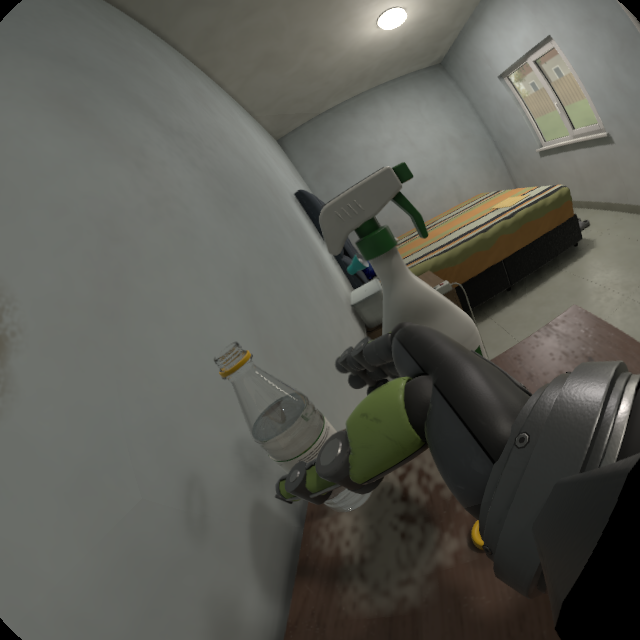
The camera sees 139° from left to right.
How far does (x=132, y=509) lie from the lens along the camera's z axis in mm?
117

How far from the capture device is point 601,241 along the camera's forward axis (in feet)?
4.125

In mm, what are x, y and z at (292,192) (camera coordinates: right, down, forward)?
(-185, -859, 1628)

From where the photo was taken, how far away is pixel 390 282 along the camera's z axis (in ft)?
0.716

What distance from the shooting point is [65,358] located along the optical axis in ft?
0.418

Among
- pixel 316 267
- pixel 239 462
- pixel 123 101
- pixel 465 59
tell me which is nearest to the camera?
pixel 239 462

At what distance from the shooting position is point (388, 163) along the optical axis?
320.3 cm

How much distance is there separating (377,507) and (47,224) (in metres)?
0.424

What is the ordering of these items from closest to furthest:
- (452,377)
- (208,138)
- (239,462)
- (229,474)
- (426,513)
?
(452,377) < (426,513) < (229,474) < (239,462) < (208,138)

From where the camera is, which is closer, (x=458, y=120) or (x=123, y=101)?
(x=123, y=101)

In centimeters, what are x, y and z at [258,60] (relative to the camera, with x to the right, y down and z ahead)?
(-50.5, -213.1, 137.1)

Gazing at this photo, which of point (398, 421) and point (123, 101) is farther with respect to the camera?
point (123, 101)

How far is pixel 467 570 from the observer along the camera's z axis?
0.113 metres

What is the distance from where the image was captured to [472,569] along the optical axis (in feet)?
0.366

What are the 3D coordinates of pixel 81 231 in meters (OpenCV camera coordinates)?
(-0.235, -0.087, 0.173)

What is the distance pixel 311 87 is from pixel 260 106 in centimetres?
66.0

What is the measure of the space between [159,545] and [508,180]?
4.833 meters

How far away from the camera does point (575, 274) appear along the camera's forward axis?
1283 mm

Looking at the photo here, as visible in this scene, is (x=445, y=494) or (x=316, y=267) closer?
(x=445, y=494)

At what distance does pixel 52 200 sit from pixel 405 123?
417.6cm

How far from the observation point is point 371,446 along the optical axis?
0.083 meters

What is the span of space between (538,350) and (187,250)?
494mm

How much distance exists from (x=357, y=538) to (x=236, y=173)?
35.82 inches
